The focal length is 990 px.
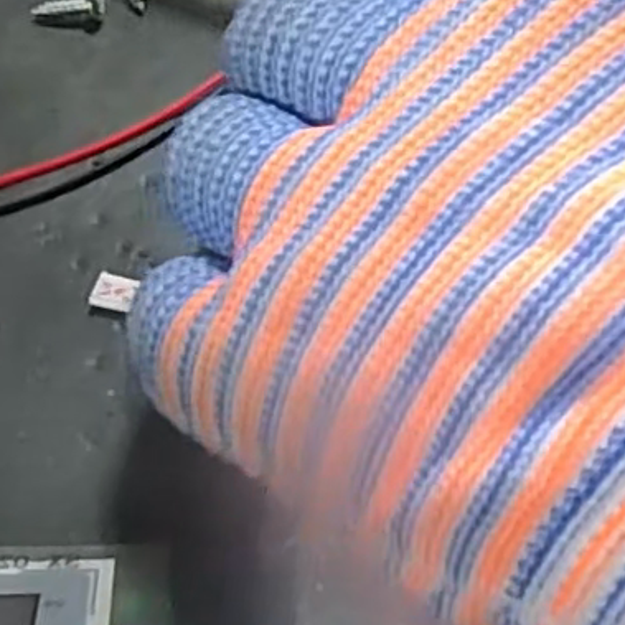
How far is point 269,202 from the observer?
4.75 inches

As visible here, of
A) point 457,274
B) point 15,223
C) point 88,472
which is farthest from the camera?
point 15,223

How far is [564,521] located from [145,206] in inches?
4.09

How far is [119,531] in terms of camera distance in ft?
0.478

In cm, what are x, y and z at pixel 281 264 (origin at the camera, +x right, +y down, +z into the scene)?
(-0.4, -0.5, 11.5)

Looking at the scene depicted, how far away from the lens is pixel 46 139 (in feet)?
0.612

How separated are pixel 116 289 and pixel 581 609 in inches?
3.78

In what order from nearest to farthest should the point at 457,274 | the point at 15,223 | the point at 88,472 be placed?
the point at 457,274 → the point at 88,472 → the point at 15,223

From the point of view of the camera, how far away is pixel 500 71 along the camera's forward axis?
11.4 cm

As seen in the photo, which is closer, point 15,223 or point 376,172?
point 376,172

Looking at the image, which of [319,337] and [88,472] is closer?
[319,337]

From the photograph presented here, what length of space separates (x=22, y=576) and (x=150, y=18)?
4.61 inches

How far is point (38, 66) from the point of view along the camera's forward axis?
0.196 meters

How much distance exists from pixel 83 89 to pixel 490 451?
12.5 cm

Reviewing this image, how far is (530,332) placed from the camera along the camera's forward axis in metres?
0.098

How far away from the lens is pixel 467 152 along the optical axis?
11.0 centimetres

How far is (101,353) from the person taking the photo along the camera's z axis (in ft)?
0.530

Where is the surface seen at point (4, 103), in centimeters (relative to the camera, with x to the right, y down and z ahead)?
(-5.9, -4.0, 19.2)

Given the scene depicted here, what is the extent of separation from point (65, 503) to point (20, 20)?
4.14 inches

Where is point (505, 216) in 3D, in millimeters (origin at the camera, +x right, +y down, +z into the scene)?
(20, -10, 105)

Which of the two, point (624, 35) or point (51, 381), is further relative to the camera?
point (51, 381)

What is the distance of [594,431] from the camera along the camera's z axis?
97 mm

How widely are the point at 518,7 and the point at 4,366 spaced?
0.314ft
